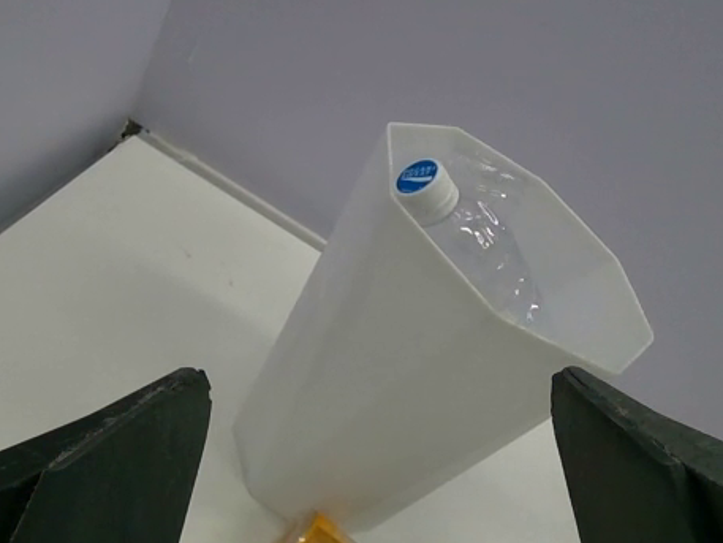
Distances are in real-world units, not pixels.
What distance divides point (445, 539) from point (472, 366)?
0.30m

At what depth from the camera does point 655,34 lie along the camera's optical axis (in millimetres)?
598

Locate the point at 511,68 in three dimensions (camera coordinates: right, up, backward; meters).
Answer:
(0.157, 0.210, -0.647)

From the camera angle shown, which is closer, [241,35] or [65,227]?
[65,227]

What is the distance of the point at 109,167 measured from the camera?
677 mm

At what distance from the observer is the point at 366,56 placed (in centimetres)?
67.3

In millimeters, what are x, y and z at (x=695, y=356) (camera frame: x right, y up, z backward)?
(445, -113, -786)

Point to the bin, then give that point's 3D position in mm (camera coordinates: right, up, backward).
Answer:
[401, 399], at (24, -76, -362)

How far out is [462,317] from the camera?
313 mm

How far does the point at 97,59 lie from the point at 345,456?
1.448 feet

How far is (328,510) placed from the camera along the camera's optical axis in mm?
453

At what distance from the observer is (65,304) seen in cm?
52.4

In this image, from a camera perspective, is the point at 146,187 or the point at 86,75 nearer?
the point at 86,75

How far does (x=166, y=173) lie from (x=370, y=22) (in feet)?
0.91

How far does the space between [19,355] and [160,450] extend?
41.1cm

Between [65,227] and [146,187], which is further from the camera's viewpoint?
[146,187]

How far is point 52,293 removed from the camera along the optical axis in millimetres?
526

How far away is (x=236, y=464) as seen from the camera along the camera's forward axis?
497 mm
